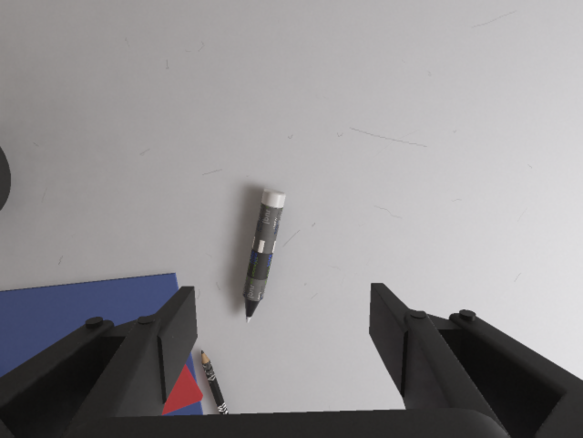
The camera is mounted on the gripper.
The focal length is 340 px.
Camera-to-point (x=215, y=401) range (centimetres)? 31.9 cm
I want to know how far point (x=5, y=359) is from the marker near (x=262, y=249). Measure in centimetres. 25.9 cm
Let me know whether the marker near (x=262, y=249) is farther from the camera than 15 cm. yes
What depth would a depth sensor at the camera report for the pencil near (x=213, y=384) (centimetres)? 30.6 cm
